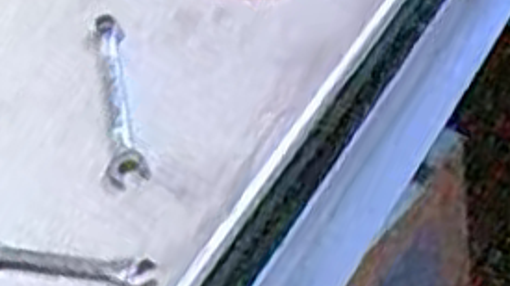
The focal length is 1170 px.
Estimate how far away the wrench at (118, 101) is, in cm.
76.7
